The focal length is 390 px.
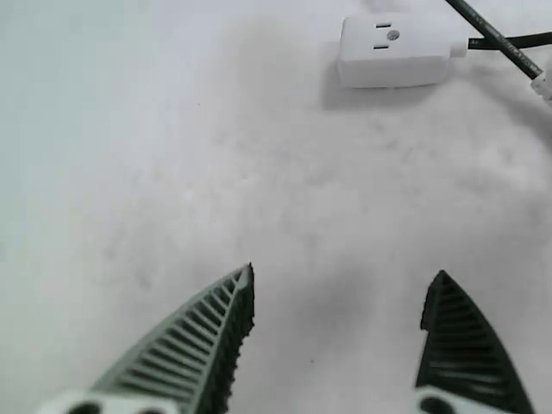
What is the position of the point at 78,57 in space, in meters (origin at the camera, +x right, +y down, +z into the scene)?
(-0.140, -0.106, 0.276)

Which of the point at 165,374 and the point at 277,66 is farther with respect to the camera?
the point at 277,66

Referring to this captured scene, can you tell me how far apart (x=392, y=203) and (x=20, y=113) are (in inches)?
10.29

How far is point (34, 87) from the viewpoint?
0.28 m

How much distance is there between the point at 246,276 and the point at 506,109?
0.14m

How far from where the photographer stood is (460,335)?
3.65 inches

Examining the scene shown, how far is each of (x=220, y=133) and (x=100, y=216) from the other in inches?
3.26

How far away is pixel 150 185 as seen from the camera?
217mm

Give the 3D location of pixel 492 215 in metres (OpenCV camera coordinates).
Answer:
(0.088, 0.003, 0.159)

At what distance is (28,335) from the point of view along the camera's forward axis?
0.21m

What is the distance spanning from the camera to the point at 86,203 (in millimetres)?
227

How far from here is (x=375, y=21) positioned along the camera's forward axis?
0.18m

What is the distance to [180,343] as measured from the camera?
0.09 metres

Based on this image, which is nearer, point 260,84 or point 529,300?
point 529,300

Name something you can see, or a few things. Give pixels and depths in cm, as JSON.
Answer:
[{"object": "outlet socket", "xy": [392, 51], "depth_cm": 17.5}]

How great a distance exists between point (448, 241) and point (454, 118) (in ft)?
0.19

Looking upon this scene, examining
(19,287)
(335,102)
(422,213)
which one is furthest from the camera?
(19,287)

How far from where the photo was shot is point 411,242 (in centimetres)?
16.5
